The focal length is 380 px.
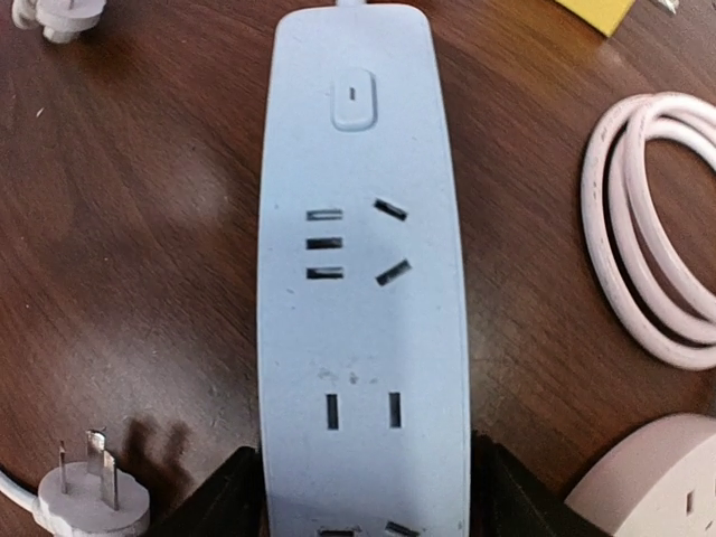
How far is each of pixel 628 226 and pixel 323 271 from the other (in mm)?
95

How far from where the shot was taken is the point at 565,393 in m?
0.098

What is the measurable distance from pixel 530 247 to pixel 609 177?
0.132ft

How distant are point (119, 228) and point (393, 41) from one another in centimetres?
10.6

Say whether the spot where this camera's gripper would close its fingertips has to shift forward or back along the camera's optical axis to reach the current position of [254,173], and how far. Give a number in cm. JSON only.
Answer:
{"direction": "forward", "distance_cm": 2.1}

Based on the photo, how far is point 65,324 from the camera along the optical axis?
0.347 feet

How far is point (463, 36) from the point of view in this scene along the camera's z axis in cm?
12.3

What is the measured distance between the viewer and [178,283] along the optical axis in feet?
0.353

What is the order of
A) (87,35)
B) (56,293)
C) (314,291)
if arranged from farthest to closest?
1. (87,35)
2. (56,293)
3. (314,291)

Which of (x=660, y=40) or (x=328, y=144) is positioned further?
(x=660, y=40)

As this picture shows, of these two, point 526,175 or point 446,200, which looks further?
point 526,175

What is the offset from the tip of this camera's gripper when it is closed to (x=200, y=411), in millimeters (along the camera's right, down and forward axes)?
(-50, -12, 8)

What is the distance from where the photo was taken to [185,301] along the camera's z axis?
0.106 meters

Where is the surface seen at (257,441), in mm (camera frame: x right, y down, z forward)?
(-30, 50, 98)

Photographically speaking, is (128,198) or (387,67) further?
(128,198)

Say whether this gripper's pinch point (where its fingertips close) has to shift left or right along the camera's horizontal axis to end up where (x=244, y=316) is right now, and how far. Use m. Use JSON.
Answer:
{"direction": "left", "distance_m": 0.036}

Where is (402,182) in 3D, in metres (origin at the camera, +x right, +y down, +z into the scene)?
(0.009, -0.018, 0.083)

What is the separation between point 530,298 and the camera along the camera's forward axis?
0.340 ft

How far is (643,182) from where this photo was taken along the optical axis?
0.095m

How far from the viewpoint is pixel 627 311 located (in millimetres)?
96

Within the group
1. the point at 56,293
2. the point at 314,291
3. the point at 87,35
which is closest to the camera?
the point at 314,291

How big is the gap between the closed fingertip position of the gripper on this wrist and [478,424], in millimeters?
33

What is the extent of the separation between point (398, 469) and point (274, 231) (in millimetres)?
57

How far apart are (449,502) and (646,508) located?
0.177 ft

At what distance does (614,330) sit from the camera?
101mm

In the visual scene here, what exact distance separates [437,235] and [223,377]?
7.2 centimetres

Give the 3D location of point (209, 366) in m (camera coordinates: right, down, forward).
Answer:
(-0.045, 0.029, 0.102)
